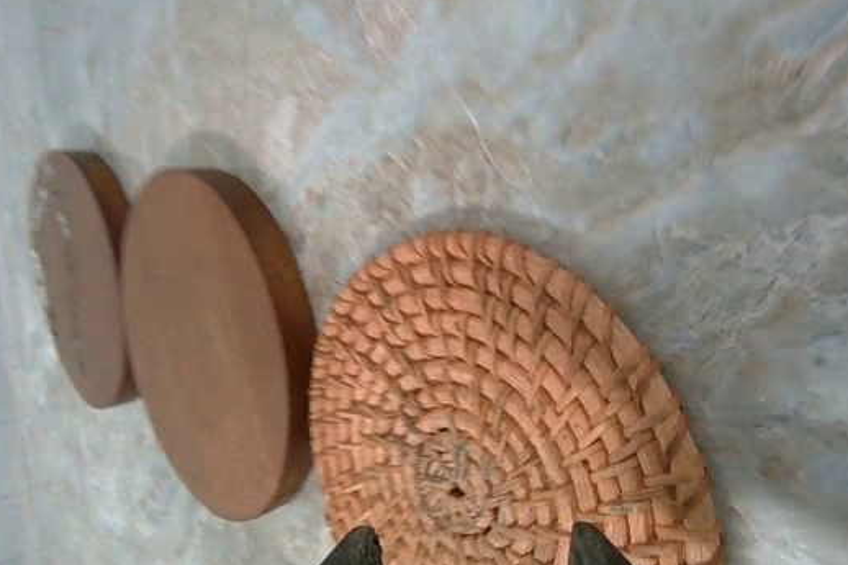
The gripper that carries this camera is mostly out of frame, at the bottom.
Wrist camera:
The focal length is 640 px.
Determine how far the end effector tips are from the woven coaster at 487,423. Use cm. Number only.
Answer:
3.5
